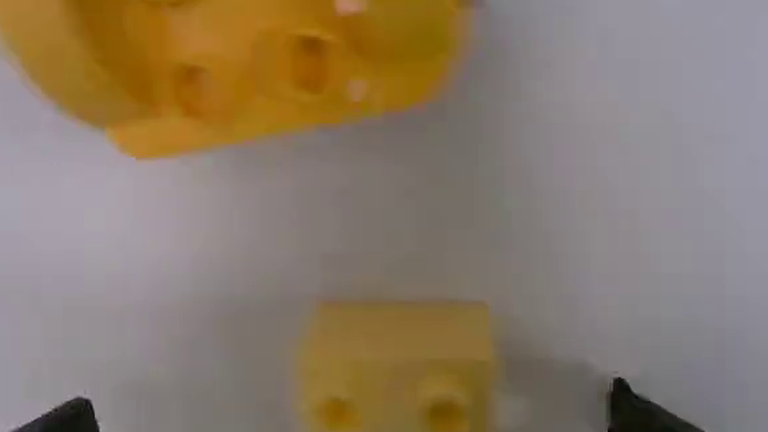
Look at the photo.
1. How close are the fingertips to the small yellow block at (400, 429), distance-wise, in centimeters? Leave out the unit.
1.4
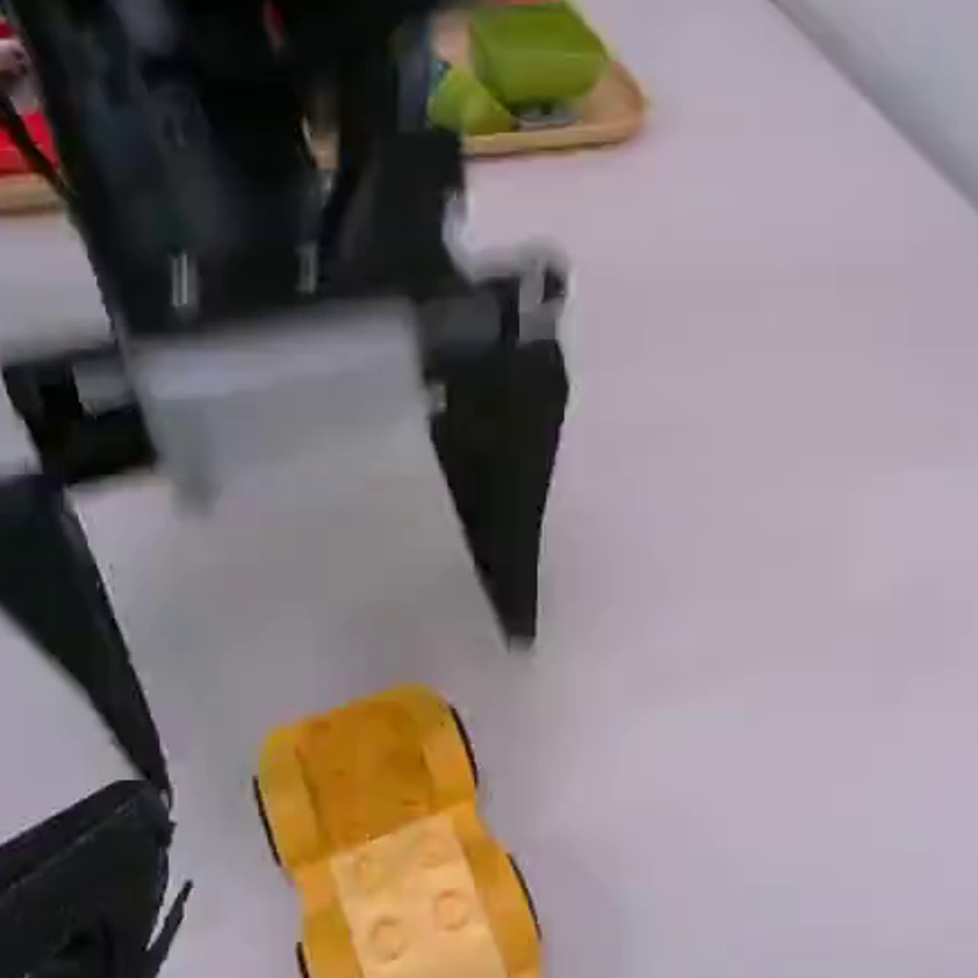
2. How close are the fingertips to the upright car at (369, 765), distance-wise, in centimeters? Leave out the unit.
17.0
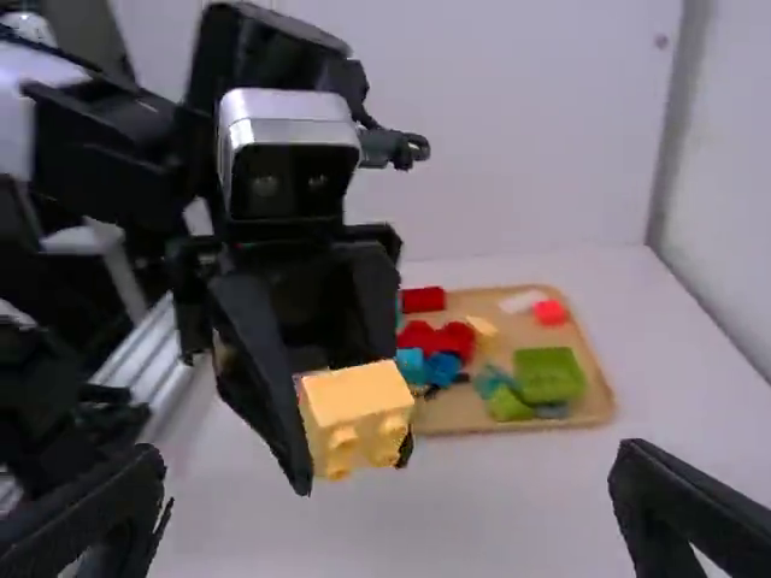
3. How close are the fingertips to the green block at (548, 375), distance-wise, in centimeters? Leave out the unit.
44.3
